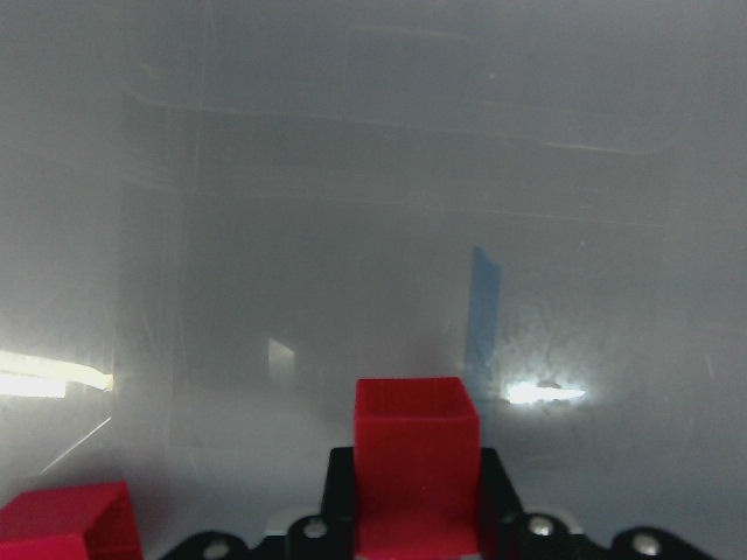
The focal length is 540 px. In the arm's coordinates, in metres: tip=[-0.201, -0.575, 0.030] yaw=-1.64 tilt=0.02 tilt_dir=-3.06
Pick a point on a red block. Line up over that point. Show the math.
Red block: at (416, 454)
Going straight down, the gripper lands at: (418, 476)
Offset right in the image ≈ -0.002 m
Offset up in the image ≈ 0.015 m
Image right, in the arm's axes = (cos(yaw), sin(yaw)) = (cos(-1.64), sin(-1.64)) = (-0.069, -0.998)
Image up, in the arm's axes = (-sin(yaw), cos(yaw)) = (0.998, -0.069)
Move = offset right * image right + offset up * image up = -0.002 * (-0.069, -0.998) + 0.015 * (0.998, -0.069) = (0.015, 0.001) m
Target = tip + move = (-0.201, -0.575) + (0.015, 0.001) = (-0.186, -0.574) m
Distance to move = sqrt(0.015^2 + 0.001^2) = 0.015 m
Lined up before moving (within 0.02 m)? 0.015 < 0.02, so yes
